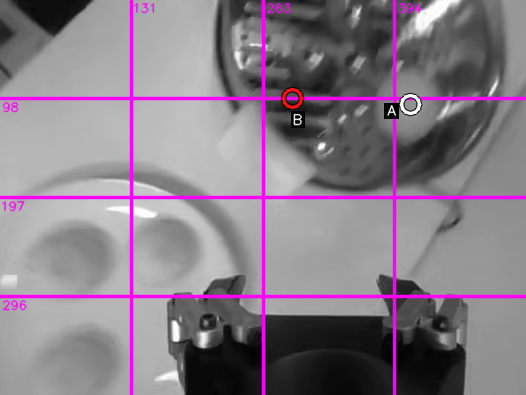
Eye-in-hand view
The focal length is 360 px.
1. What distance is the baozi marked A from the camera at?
14.7 in.
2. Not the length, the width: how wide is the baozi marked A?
About 2.7 in across.
